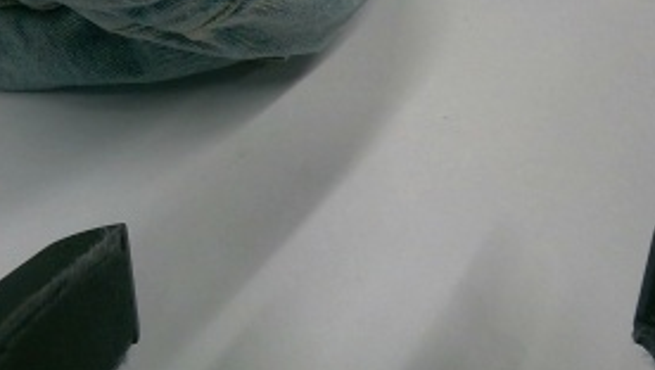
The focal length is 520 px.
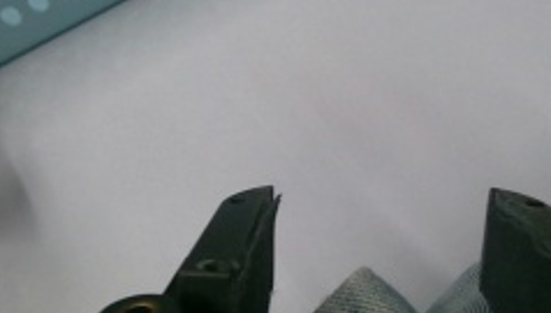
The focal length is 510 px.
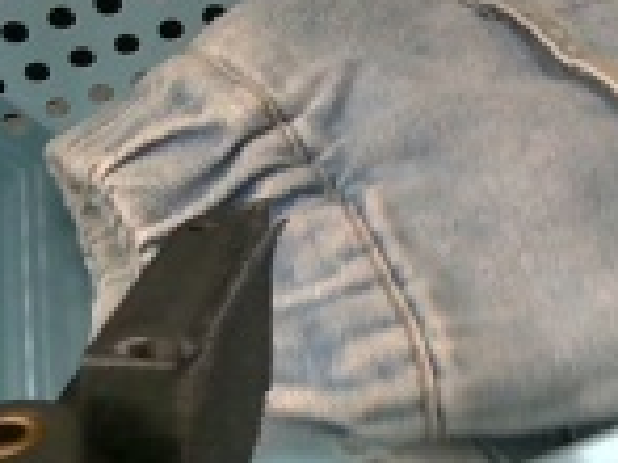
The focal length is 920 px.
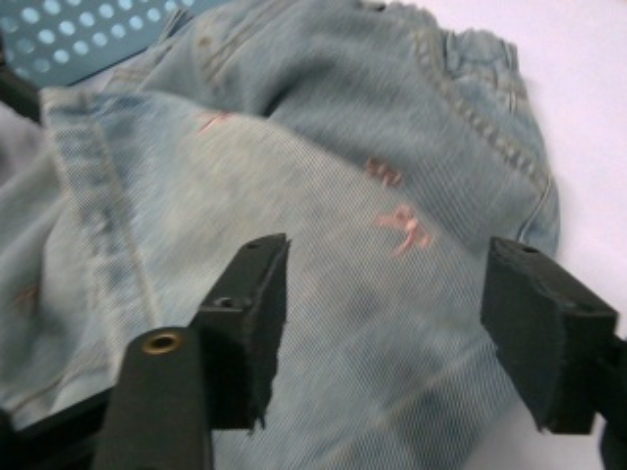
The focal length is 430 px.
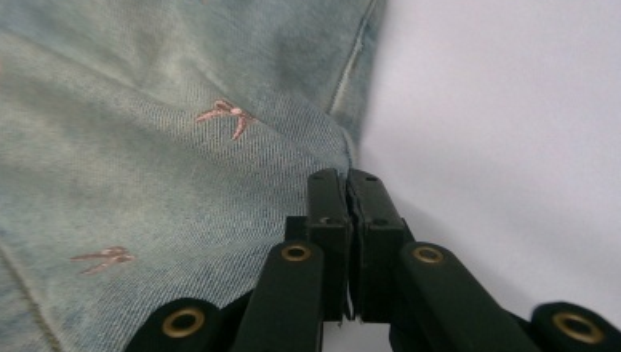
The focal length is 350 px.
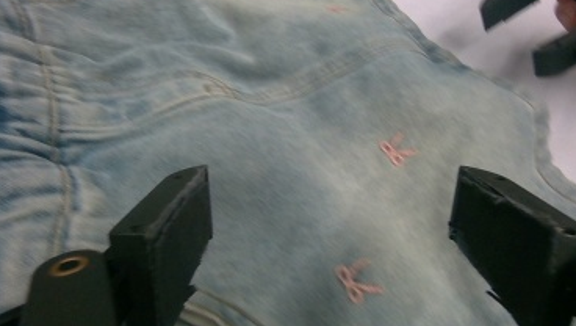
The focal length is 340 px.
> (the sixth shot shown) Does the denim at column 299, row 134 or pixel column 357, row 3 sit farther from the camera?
Pixel column 357, row 3
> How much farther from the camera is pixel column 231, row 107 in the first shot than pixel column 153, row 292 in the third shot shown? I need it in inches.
3.6 inches
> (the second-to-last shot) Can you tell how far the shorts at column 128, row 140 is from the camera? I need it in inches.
Around 6.0 inches
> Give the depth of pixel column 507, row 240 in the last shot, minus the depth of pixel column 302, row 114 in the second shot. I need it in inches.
-6.1 inches
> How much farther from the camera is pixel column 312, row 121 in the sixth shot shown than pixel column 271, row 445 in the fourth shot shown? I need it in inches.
2.4 inches
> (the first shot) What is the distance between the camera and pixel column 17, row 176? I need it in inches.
Around 5.8 inches
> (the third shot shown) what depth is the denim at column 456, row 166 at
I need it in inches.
Around 7.8 inches
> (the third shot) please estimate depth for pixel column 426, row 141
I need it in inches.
Around 8.0 inches
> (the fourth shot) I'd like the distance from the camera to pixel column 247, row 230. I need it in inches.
Around 6.6 inches
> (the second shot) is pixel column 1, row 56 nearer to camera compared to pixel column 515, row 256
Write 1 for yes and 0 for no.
0
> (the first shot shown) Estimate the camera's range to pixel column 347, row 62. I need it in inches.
Around 7.8 inches
